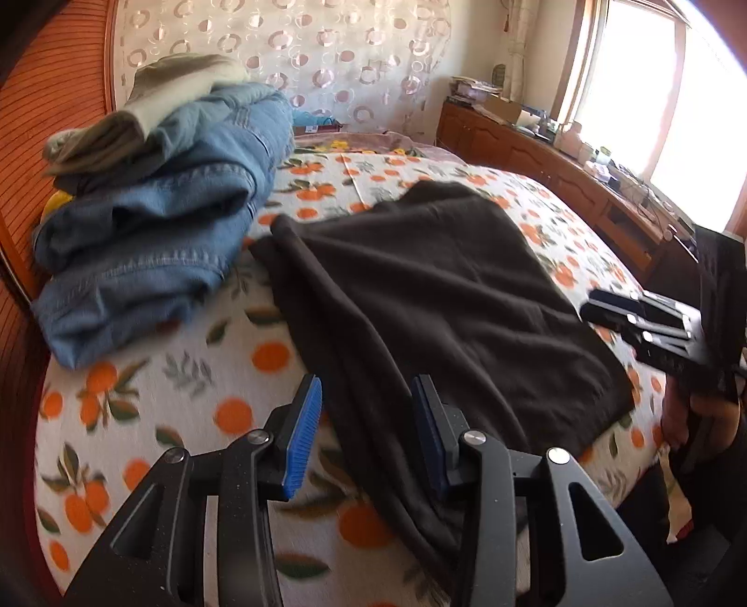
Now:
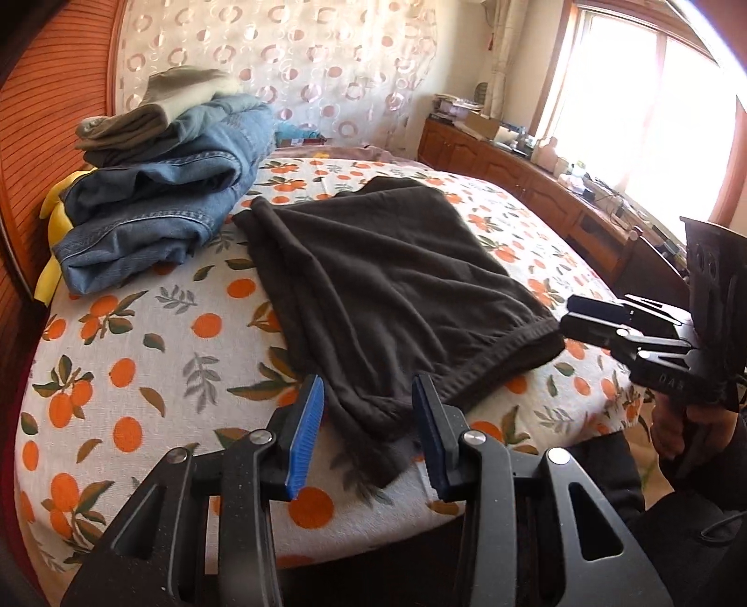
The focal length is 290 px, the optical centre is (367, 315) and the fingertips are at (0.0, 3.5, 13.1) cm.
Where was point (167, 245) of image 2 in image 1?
[166, 303]
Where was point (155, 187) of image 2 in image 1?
[142, 221]
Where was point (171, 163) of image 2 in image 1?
[159, 185]
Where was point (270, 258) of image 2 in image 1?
[305, 311]
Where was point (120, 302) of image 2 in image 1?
[120, 375]
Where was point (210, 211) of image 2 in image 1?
[219, 246]
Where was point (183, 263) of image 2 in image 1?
[191, 318]
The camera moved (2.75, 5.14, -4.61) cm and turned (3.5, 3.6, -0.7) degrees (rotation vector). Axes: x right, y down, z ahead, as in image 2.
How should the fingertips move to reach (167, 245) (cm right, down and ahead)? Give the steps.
Match in image 1: (166, 303)
Lens distortion: too large to triangulate
Depth by eye ≈ 17.4 cm
Right of the camera ≈ -14.9 cm
Down from the camera ≈ -5.3 cm
From the fingertips = (right, down, depth) - fingertips = (-14.9, -5.3, 17.4) - (0.0, 3.5, 13.1) = (-14.9, -8.8, 4.3) cm
Between the fingers? no
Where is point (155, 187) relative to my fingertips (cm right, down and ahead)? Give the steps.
Match in image 1: (142, 221)
Lens distortion: too large to triangulate
Depth by eye ≈ 16.7 cm
Right of the camera ≈ -16.8 cm
Down from the camera ≈ -10.1 cm
From the fingertips = (right, down, depth) - fingertips = (-16.8, -10.1, 16.7) - (0.0, 3.5, 13.1) = (-16.8, -13.6, 3.6) cm
Between the fingers? no
